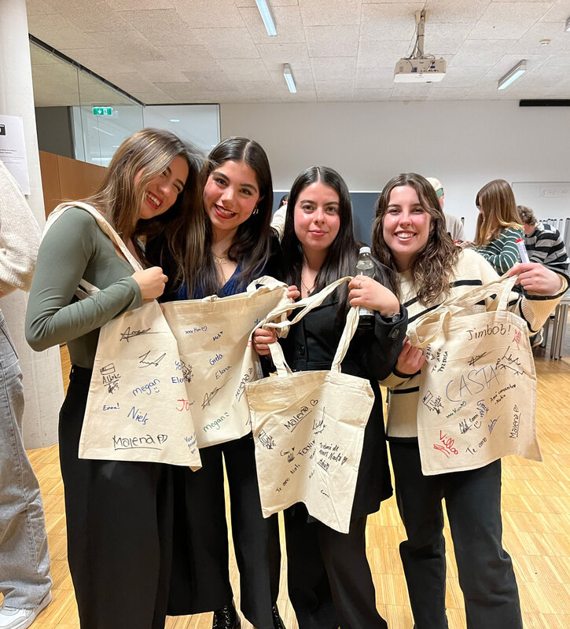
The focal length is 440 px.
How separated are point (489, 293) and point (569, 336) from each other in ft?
19.9

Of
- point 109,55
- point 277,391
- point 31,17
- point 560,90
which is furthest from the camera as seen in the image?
point 560,90

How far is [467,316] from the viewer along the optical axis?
1.07 metres

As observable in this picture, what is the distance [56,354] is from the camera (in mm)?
2811

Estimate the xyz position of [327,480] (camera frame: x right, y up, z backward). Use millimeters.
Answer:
(106, -411, -1104)

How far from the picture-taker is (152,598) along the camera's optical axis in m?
1.12

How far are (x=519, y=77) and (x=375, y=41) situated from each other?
241 cm

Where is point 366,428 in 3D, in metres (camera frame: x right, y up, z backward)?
(0.22, -0.30, -1.18)

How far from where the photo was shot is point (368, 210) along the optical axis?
705 cm

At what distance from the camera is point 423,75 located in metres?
4.49

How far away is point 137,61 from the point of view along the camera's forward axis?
5.25 meters

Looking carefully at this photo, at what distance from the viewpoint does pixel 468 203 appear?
7258 millimetres

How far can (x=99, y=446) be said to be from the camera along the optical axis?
3.30 feet

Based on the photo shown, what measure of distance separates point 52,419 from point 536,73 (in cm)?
664

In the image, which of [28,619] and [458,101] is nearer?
[28,619]

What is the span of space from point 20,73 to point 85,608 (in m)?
2.77

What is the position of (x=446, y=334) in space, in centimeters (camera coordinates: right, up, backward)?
(40, -5, -109)

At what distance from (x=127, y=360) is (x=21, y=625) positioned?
1154 mm

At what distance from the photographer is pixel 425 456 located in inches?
43.7

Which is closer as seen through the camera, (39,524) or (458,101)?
(39,524)

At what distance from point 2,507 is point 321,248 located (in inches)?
53.7

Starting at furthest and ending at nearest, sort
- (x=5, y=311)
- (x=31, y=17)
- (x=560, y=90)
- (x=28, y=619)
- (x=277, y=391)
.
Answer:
(x=560, y=90) > (x=31, y=17) > (x=5, y=311) > (x=28, y=619) > (x=277, y=391)
